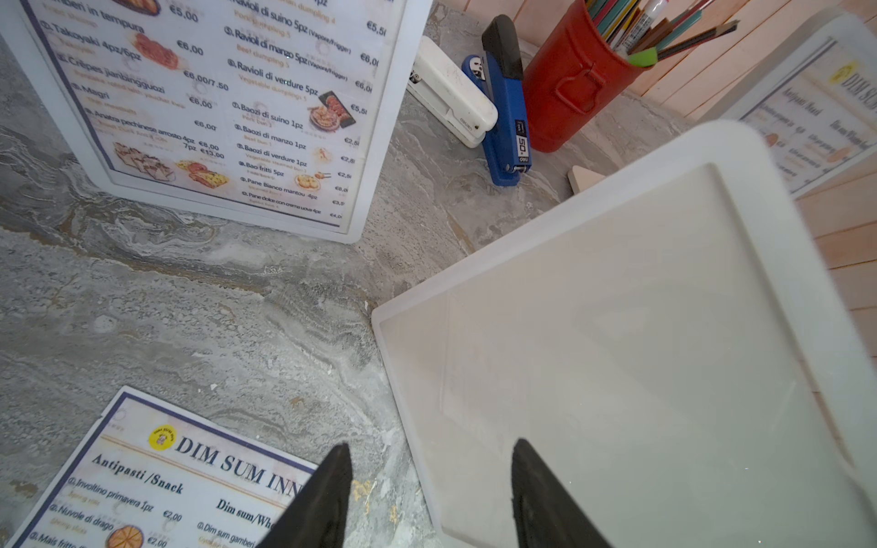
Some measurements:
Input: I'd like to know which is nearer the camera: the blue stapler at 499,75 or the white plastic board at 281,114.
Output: the white plastic board
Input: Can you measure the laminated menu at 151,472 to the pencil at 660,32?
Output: 48.9 centimetres
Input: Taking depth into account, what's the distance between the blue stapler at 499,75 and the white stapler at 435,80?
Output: 6.7 centimetres
